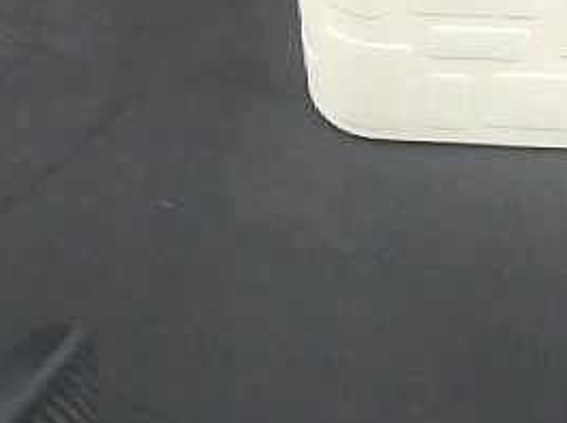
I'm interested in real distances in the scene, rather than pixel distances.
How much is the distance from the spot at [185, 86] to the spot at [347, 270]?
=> Approx. 11.6 cm
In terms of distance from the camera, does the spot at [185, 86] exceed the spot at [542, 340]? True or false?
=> True
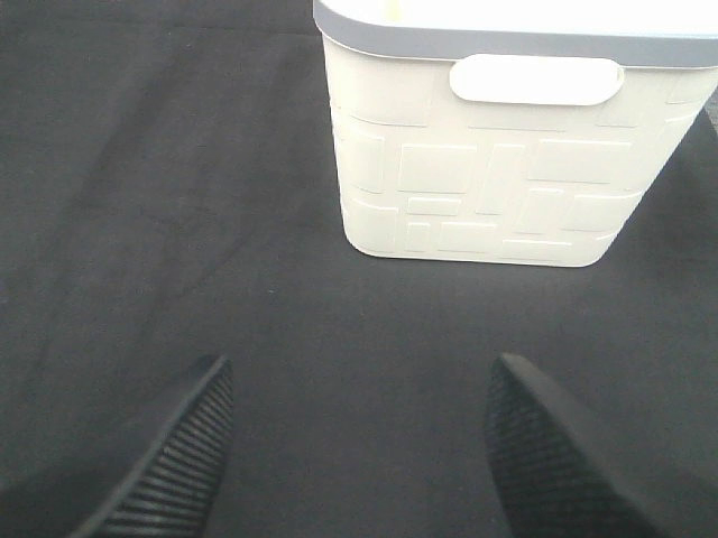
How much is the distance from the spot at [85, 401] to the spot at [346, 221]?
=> Approx. 21.9 cm
